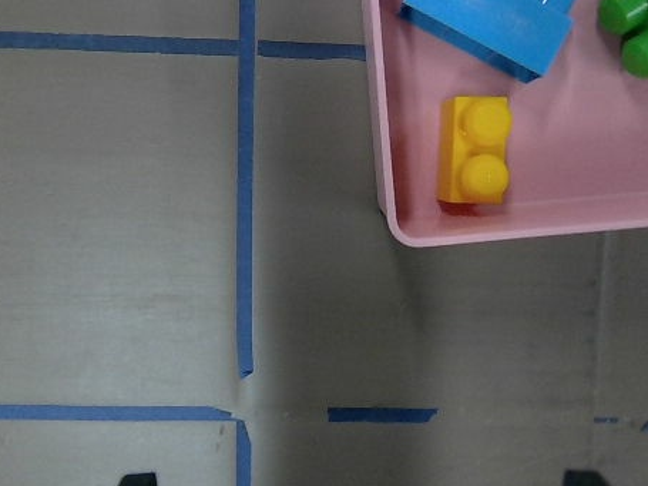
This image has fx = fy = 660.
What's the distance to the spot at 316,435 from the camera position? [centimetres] About 44.7 centimetres.
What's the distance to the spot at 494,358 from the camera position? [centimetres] About 44.7 centimetres.
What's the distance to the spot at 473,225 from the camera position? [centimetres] About 36.6 centimetres.
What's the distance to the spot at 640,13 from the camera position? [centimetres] About 39.4 centimetres.
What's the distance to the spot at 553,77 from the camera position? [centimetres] About 42.6 centimetres.
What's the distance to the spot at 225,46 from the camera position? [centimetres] About 41.7 centimetres.
